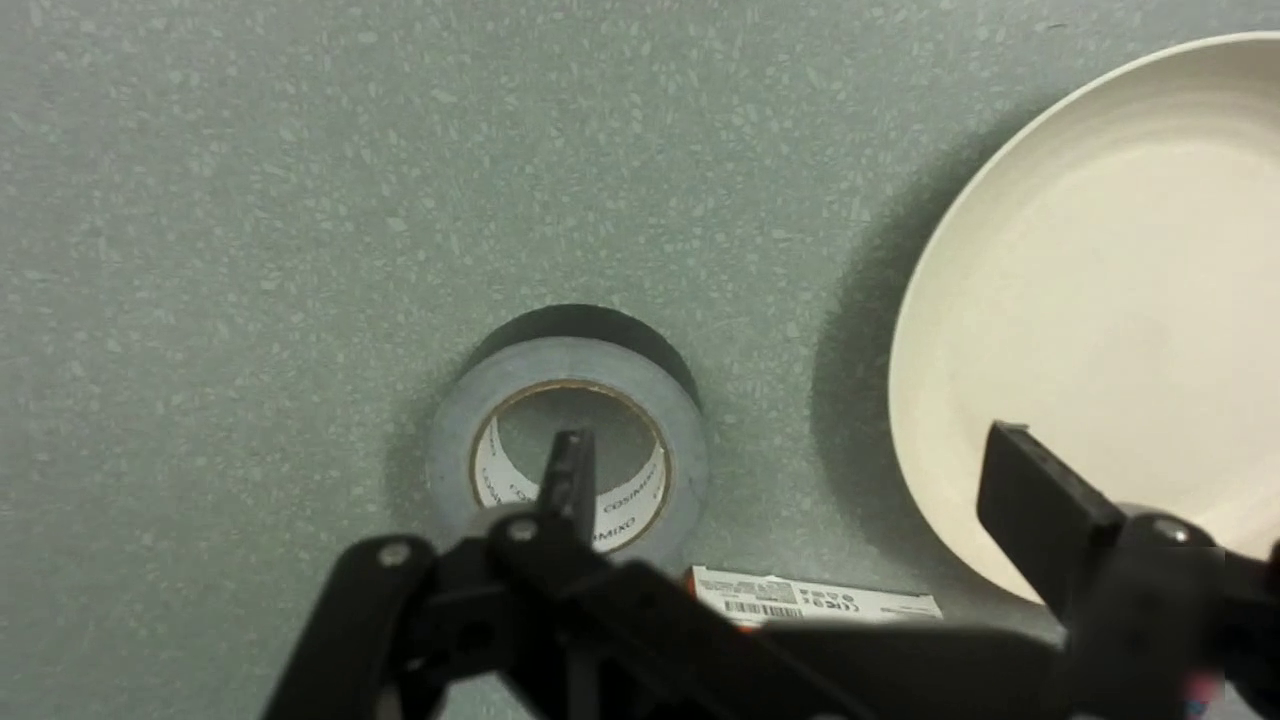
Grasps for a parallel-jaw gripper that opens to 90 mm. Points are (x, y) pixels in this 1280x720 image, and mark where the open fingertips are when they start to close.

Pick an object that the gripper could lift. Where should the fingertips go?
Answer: [[564, 262], [564, 422]]

